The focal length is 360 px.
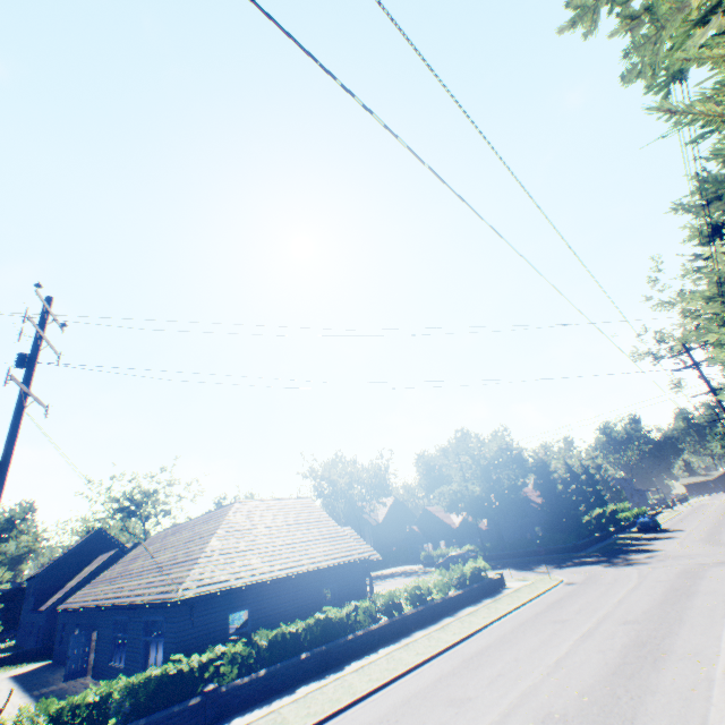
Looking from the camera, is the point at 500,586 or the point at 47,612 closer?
the point at 500,586

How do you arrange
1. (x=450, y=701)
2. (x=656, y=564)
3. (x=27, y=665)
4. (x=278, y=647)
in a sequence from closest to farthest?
(x=450, y=701) → (x=278, y=647) → (x=656, y=564) → (x=27, y=665)

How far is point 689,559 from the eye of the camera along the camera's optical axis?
75.9 feet

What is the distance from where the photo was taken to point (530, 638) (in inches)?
547

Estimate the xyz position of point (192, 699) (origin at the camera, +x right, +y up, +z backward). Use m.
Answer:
(-5.26, -10.40, -11.19)

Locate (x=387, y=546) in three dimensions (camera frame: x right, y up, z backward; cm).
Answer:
(456, -3291, -6481)

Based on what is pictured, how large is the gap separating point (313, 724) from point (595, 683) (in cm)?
767

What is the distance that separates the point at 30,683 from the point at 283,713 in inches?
863

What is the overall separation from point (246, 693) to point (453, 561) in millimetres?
32299

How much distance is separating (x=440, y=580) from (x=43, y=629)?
3744 centimetres

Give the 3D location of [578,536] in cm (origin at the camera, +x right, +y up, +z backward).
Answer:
(2322, -1871, -3900)

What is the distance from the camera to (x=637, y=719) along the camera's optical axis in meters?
7.77

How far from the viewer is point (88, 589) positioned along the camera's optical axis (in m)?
27.8

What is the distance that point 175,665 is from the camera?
11781 mm

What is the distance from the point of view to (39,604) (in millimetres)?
38969

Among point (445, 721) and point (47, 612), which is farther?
point (47, 612)

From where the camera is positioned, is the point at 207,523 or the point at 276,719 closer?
the point at 276,719

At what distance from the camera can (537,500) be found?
48.4 meters

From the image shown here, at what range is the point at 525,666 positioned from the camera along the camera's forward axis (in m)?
11.4

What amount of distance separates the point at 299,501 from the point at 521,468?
32.3m

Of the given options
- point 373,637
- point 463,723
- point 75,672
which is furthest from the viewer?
point 75,672

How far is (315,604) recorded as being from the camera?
716 inches

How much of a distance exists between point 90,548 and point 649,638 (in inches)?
2210
